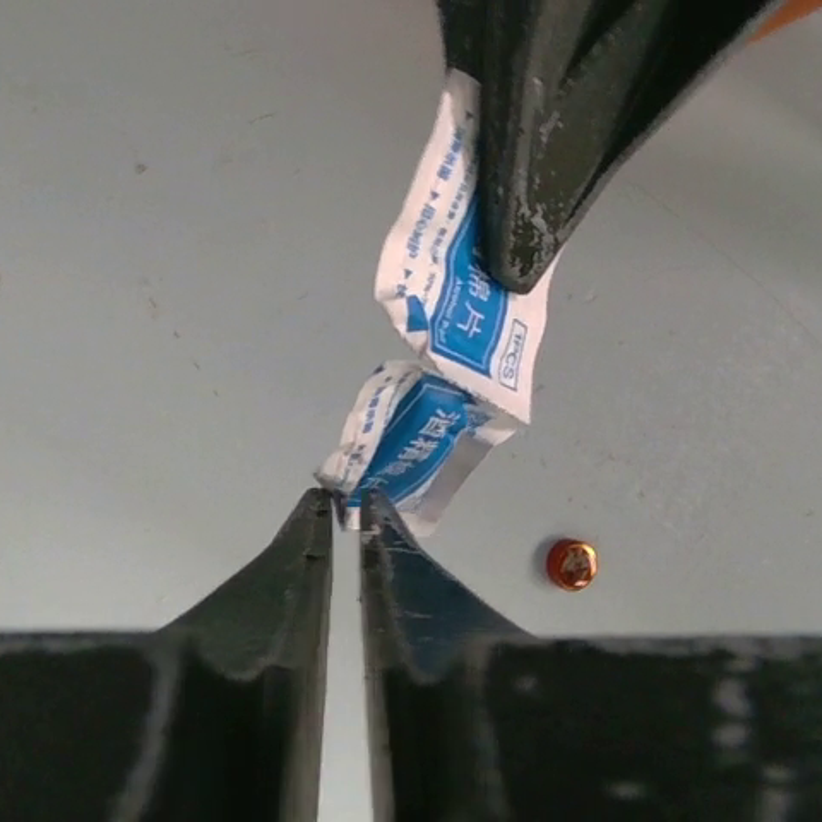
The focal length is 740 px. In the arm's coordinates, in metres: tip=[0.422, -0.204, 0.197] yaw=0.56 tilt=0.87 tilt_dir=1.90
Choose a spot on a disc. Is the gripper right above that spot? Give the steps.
Disc: at (571, 564)
Spot straight below the gripper: (243, 445)
Gap right in the picture ~ 0.162 m
Gap up in the picture ~ -0.063 m
Picture right, in the arm's axes = (cos(yaw), sin(yaw)) = (cos(0.56), sin(0.56)) = (0.847, 0.531)
Picture up, in the arm's axes = (-sin(yaw), cos(yaw)) = (-0.531, 0.847)
Move = gap right * picture right + gap up * picture up = 0.162 * (0.847, 0.531) + (-0.063) * (-0.531, 0.847) = (0.171, 0.033) m
Goal = tip + move = (0.422, -0.204) + (0.171, 0.033) = (0.593, -0.171) m
Distance to move = sqrt(0.171**2 + 0.033**2) = 0.174 m
Lined up (within 0.02 m)? 0.174 >= 0.02, so no
